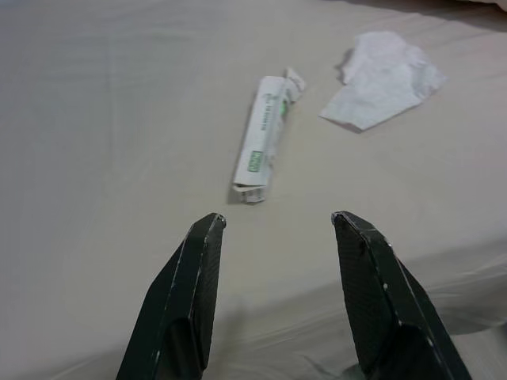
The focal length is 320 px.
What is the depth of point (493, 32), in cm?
36.3
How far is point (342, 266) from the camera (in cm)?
10.4
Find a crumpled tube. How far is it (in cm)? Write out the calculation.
Position in the image: (266, 138)
Edge pixels: (246, 128), (279, 140)
Size in pixels = sqrt((279 - 246)**2 + (140 - 128)**2) = 35 px
Real size ~ 3.3 cm
Depth = focal length * real size / size in pixels = 320 * 3.3 / 35 = 30.2 cm
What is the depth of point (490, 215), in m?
0.26
